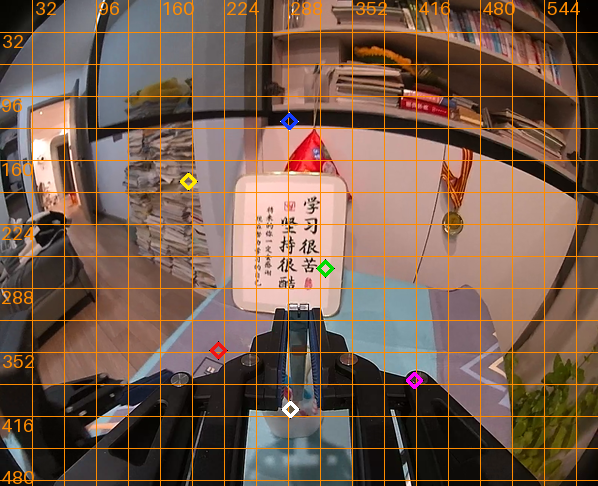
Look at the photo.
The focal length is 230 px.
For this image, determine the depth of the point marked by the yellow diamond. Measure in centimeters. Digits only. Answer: 88.3
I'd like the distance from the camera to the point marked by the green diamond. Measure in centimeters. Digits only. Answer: 38.2
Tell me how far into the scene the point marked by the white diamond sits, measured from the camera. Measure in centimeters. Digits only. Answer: 16.6
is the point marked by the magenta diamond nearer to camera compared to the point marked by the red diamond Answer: Yes
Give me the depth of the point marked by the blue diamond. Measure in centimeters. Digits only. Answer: 60.0
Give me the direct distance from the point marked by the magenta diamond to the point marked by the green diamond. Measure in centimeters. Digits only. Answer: 32.0
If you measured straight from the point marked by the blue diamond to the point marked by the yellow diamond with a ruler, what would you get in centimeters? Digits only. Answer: 53.4
